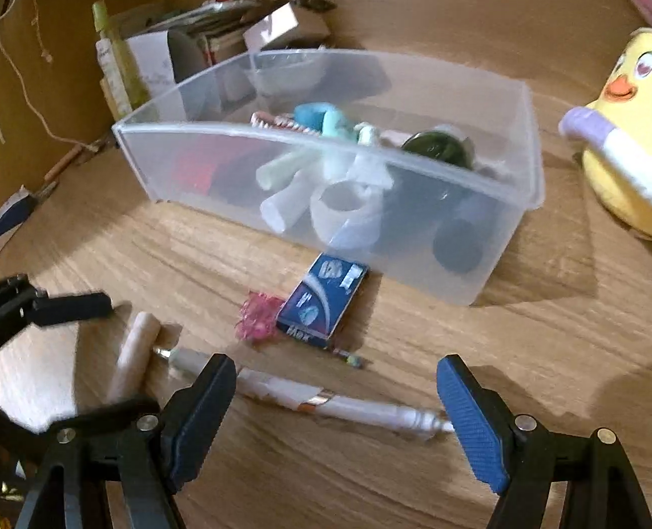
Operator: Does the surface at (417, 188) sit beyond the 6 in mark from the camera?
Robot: no
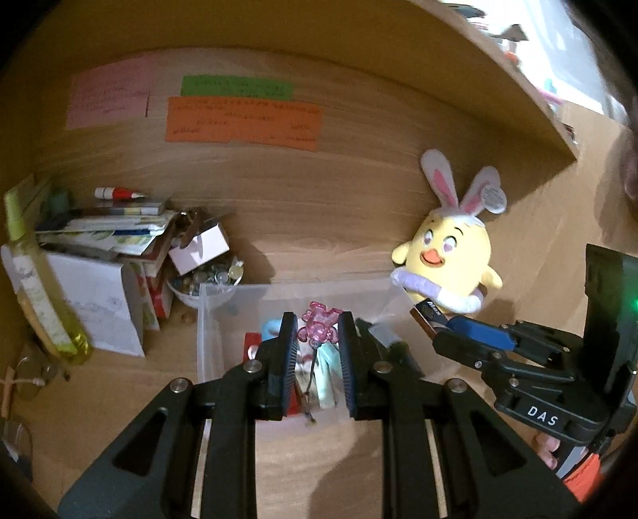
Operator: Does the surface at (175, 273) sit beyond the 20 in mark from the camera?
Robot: no
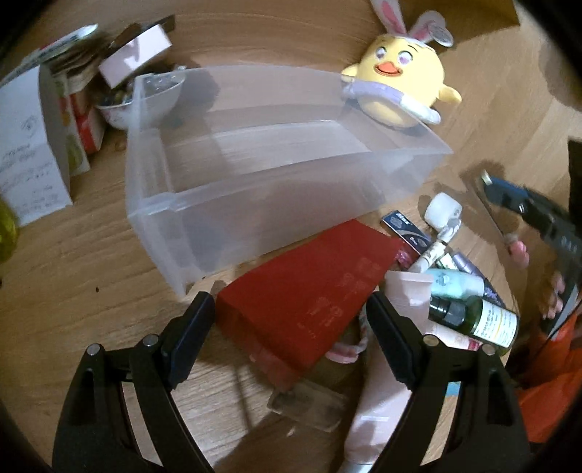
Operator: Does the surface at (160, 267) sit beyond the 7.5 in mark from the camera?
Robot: no
